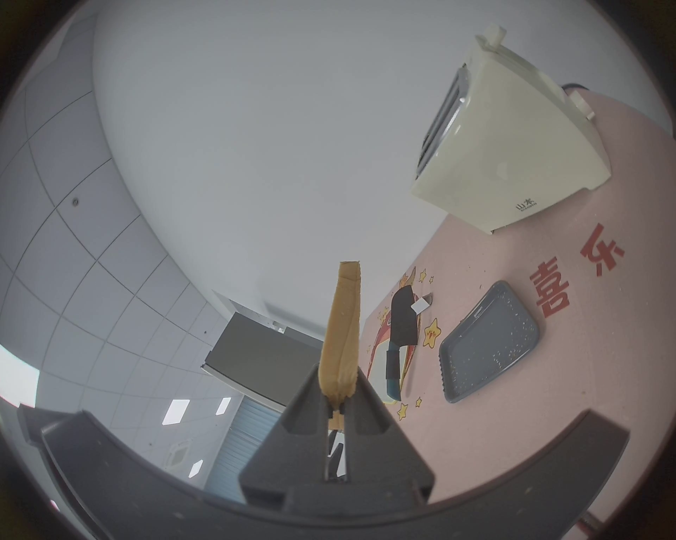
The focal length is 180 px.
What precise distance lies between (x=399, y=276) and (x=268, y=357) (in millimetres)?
1060

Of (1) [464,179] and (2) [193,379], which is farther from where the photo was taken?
(2) [193,379]

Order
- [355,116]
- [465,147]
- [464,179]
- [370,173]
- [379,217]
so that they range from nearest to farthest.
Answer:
1. [465,147]
2. [464,179]
3. [355,116]
4. [370,173]
5. [379,217]

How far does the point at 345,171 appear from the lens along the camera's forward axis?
1.512ft

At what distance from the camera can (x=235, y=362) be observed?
43.30 inches

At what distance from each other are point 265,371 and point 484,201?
4.596 ft

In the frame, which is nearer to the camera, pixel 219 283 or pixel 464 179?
pixel 464 179

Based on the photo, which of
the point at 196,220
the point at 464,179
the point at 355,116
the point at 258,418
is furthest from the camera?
the point at 258,418

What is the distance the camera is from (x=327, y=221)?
623mm

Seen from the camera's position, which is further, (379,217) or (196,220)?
(196,220)

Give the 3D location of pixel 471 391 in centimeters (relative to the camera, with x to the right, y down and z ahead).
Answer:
(16.6, 15.2, 16.8)

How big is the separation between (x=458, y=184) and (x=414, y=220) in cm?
33.0

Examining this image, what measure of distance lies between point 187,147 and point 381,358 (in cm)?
110.2

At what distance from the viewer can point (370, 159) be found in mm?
414

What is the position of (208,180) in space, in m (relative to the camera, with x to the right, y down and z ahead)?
(-0.555, -0.385, 0.638)

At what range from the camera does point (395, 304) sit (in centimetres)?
44.1

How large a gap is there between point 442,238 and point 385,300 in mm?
451

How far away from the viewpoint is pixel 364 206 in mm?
529

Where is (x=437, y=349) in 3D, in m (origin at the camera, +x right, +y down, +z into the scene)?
(0.183, 0.146, 0.293)

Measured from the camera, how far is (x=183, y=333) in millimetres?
2141

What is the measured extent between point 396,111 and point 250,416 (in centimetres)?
715.5

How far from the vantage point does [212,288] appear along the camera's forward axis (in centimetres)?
188.1

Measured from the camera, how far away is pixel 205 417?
2.945 meters
